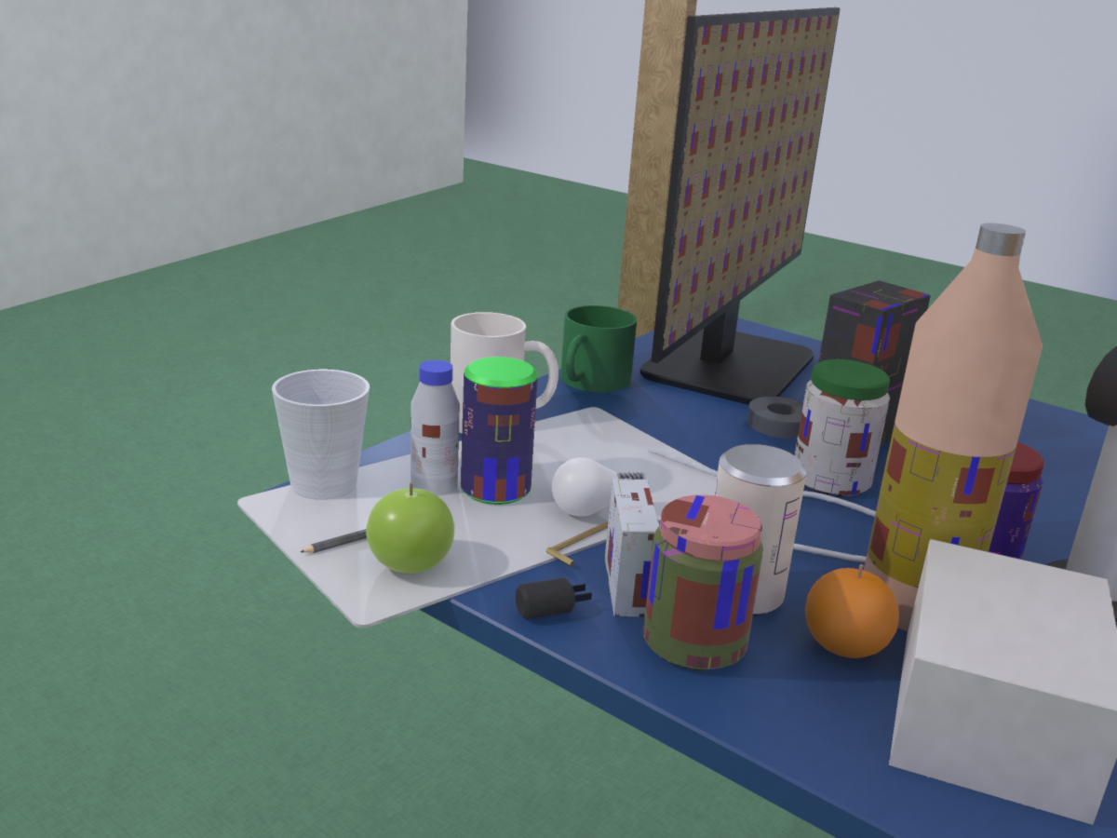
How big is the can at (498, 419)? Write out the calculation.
True span ≈ 13.3 cm
Endpoints: (495, 504), (501, 357)
Span in the image = sqrt((501 - 495)^2 + (504 - 357)^2) = 147 px
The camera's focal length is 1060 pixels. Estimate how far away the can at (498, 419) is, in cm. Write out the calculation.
Distance from the camera = focal length * true span / span in the image = 1060 * 13.3 / 147 = 95.9 cm
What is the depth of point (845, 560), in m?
0.918
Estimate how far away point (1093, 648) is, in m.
0.671
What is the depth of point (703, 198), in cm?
108.2
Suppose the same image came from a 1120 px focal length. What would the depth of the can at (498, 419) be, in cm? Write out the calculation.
Distance from the camera = focal length * true span / span in the image = 1120 * 13.3 / 147 = 101.3 cm
